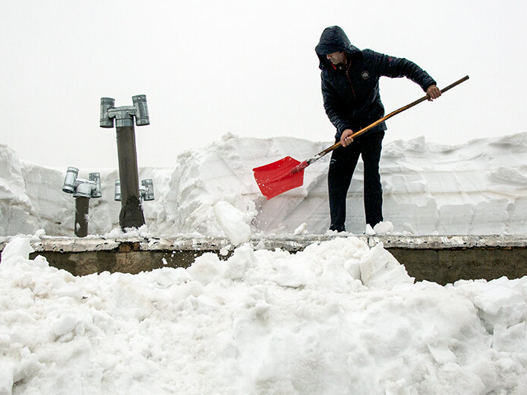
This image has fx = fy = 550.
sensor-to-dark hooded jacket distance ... 3.9 m
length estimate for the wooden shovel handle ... 1.3 m
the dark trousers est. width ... 0.4 m
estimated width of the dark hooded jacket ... 0.7 m
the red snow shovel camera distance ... 4.5 m
